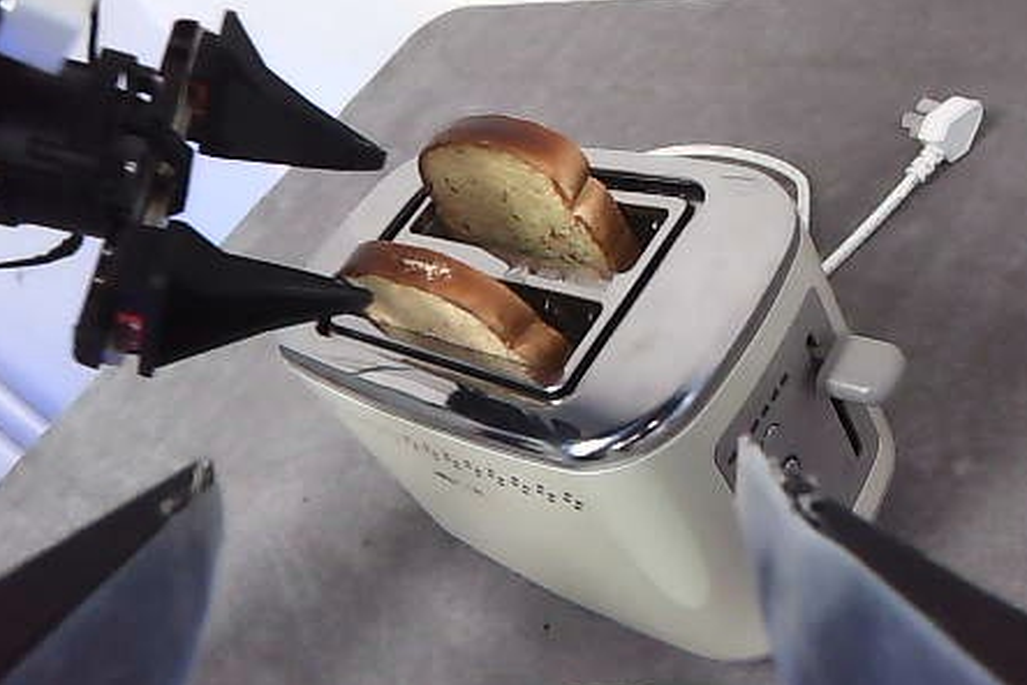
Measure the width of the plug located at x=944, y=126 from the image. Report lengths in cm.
Around 3.7 centimetres.
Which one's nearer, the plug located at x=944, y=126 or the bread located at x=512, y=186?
The bread.
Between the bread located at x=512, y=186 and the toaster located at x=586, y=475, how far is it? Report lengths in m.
Around 0.141 metres.
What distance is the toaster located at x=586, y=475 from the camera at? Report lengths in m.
Around 0.378 metres.
